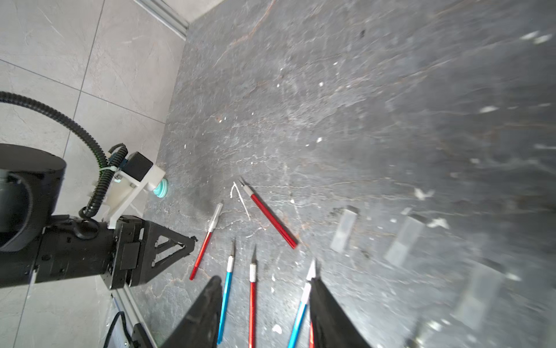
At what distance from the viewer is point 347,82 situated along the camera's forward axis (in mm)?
234

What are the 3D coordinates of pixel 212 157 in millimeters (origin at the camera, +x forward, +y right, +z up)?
(367, -126, 29)

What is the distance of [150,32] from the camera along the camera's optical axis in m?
0.536

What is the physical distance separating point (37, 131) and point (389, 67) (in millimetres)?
675

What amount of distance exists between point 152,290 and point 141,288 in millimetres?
63

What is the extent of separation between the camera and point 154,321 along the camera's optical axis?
38.8 centimetres

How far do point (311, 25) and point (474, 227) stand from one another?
11.19 inches

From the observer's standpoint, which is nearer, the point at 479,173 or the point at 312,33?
the point at 479,173

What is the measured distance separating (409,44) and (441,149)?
0.346 ft

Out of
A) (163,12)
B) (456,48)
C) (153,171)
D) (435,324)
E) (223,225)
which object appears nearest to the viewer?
(435,324)

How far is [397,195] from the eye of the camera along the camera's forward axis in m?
0.185

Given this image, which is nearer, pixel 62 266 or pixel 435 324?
pixel 435 324

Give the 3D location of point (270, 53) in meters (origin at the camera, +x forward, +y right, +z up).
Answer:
(0.320, -0.013, 0.184)

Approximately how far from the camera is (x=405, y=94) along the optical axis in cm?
19.6

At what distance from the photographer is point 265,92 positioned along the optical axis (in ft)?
1.021

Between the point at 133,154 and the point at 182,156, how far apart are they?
198mm

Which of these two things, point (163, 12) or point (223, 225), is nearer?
point (223, 225)

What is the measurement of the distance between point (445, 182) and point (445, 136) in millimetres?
37

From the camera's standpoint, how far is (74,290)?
0.488 m

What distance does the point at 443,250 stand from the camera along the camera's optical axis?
0.161m

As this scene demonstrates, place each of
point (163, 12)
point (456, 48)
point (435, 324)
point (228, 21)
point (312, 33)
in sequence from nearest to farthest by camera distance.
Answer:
point (435, 324) → point (456, 48) → point (312, 33) → point (228, 21) → point (163, 12)

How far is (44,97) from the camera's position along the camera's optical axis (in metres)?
0.402

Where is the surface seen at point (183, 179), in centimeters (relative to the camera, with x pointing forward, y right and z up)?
(41.5, -20.7, -1.2)
